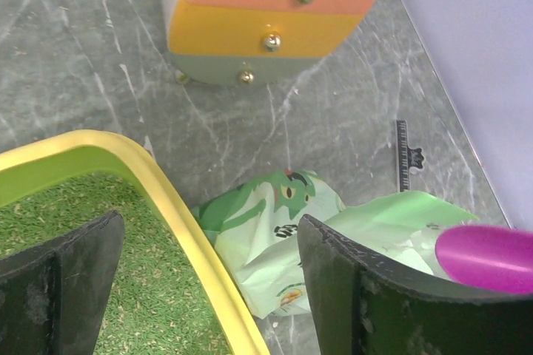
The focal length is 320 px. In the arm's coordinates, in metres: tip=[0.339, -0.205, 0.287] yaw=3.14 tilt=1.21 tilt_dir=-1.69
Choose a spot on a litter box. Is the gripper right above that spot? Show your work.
Litter box: pixel (118, 154)
Where the gripper would land: (155, 253)
Gap right in the image ~ -0.049 m
Gap up in the image ~ 0.071 m
Image right, in the arm's axes = (cos(yaw), sin(yaw)) = (cos(3.14), sin(3.14)) = (-1.000, 0.002)
Image up, in the arm's axes = (-sin(yaw), cos(yaw)) = (-0.002, -1.000)
Move = gap right * image right + gap up * image up = -0.049 * (-1.000, 0.002) + 0.071 * (-0.002, -1.000) = (0.049, -0.071) m
Target = tip + move = (0.339, -0.205) + (0.049, -0.071) = (0.388, -0.276) m
Length of the move = sqrt(0.049**2 + (-0.071)**2) = 0.086 m
Lined up (within 0.02 m)? 0.086 >= 0.02, so no
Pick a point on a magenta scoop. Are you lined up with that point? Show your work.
Magenta scoop: pixel (485, 254)
Where the gripper would land: (155, 253)
Gap right in the image ~ 0.208 m
Gap up in the image ~ -0.010 m
Image right, in the arm's axes = (cos(yaw), sin(yaw)) = (cos(3.14), sin(3.14)) = (-1.000, 0.002)
Image up, in the arm's axes = (-sin(yaw), cos(yaw)) = (-0.002, -1.000)
Move = gap right * image right + gap up * image up = 0.208 * (-1.000, 0.002) + (-0.010) * (-0.002, -1.000) = (-0.208, 0.010) m
Target = tip + move = (0.339, -0.205) + (-0.208, 0.010) = (0.131, -0.195) m
Length of the move = sqrt((-0.208)**2 + 0.010**2) = 0.208 m
Lined up (within 0.02 m)? 0.208 >= 0.02, so no
